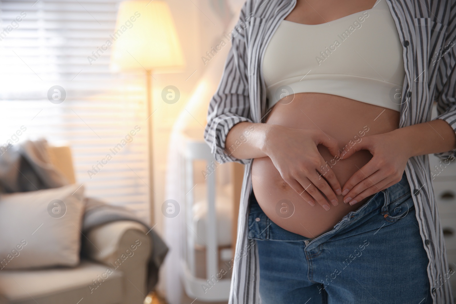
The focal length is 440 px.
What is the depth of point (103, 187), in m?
2.37
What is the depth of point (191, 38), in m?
2.41
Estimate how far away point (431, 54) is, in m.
0.81
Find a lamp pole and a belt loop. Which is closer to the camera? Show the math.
Lamp pole: at (151, 145), depth: about 206.7 cm
Belt loop: at (386, 202), depth: about 75.6 cm
Compare the depths: 75.6 < 206.7
Closer: belt loop
